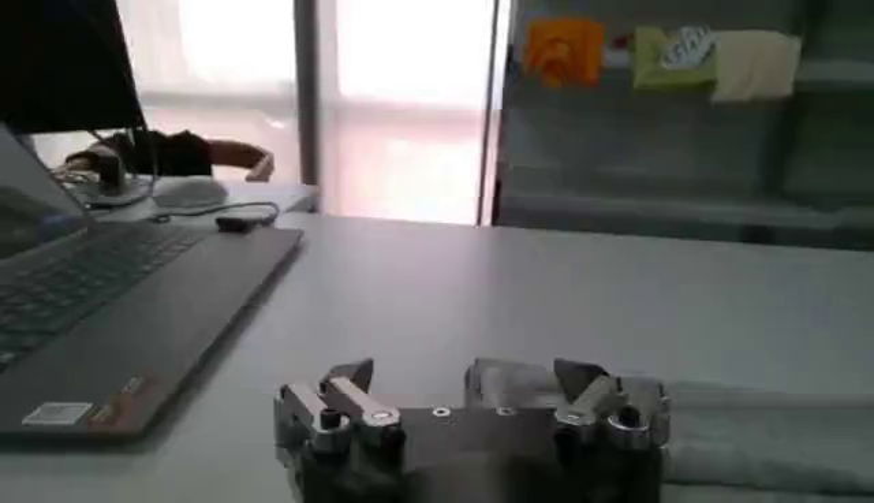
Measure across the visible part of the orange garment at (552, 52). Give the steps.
True span ≈ 18.0 cm
Endpoints: (525, 52), (601, 52)
Apparent span = 601 - 525 = 76 px
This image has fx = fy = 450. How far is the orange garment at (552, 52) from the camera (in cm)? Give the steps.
Depth = focal length · true span / apparent span = 450 · 18.0 / 76 = 106.6 cm
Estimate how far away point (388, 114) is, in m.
1.727
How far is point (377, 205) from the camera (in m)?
1.851
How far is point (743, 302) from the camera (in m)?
0.450
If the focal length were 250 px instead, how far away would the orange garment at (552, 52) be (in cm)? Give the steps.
Depth = focal length · true span / apparent span = 250 · 18.0 / 76 = 59.2 cm
